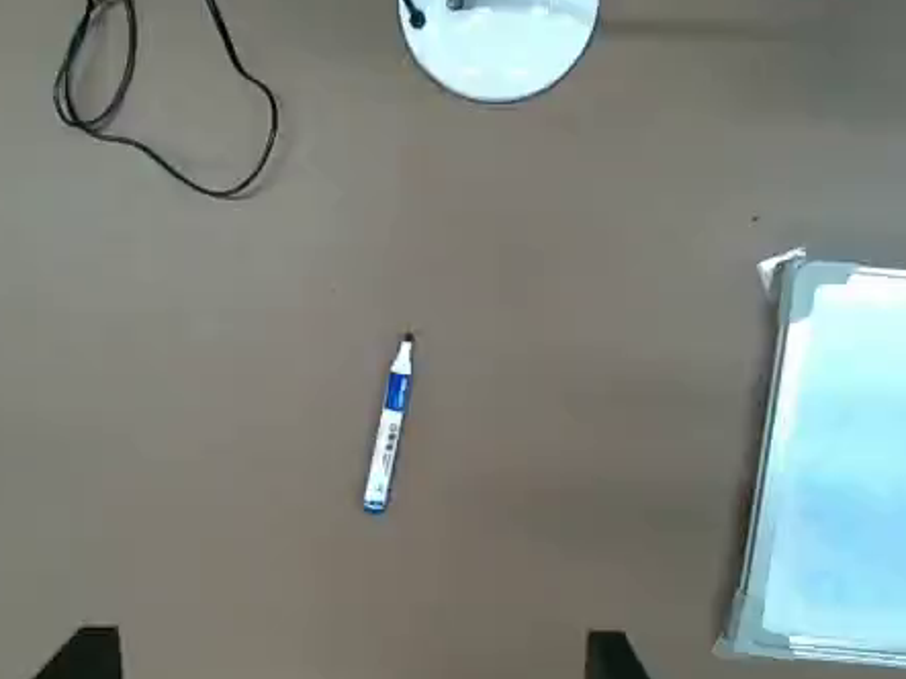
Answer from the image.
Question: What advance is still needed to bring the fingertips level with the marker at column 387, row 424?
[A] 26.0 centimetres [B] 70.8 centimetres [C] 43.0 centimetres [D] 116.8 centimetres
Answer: [C]

